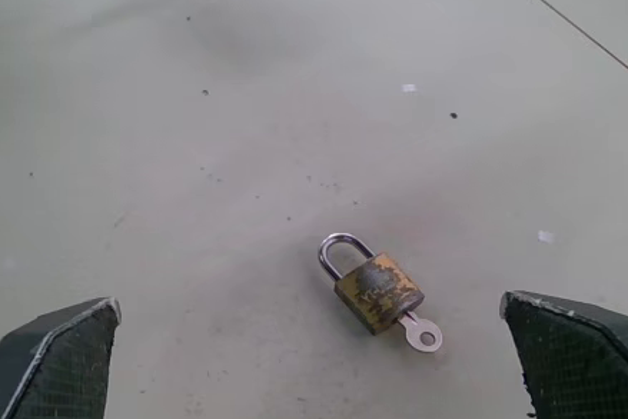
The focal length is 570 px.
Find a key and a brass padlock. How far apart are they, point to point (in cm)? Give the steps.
Key: at (422, 336), depth ≈ 20.2 cm
Brass padlock: at (374, 291), depth ≈ 20.3 cm
Gap across the image ≈ 2.4 cm
Depth gap = 20.3 - 20.2 = 0.1 cm
Total distance = sqrt(gap across the image^2 + depth gap^2) = sqrt(2.4^2 + 0.1^2) = 2.4 cm
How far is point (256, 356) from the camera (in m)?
0.20
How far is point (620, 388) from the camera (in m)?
0.07
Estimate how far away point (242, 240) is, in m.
0.23
